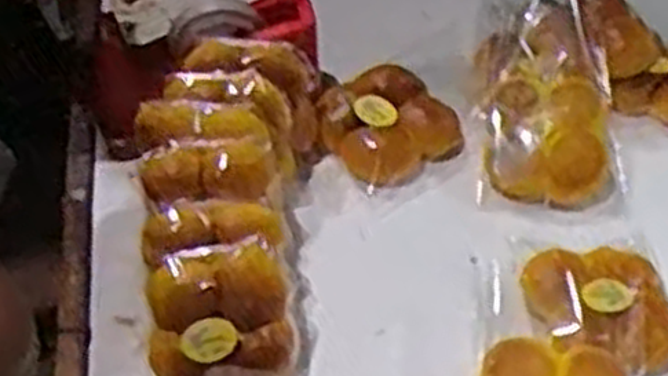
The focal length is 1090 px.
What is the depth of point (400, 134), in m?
0.956
